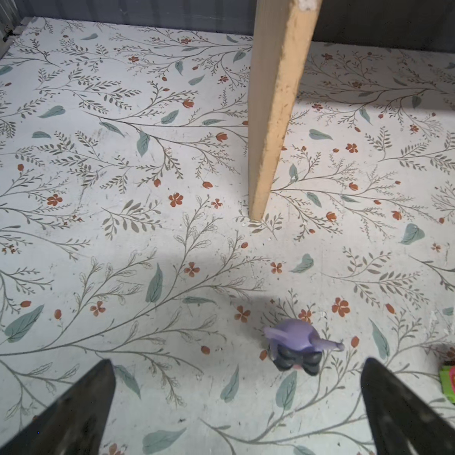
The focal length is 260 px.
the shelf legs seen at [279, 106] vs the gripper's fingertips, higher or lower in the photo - higher
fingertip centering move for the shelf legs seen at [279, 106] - 1 inch right, then 3 inches up
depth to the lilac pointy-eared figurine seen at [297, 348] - 7 inches
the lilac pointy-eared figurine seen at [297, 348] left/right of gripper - right
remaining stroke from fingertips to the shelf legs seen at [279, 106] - 4 inches
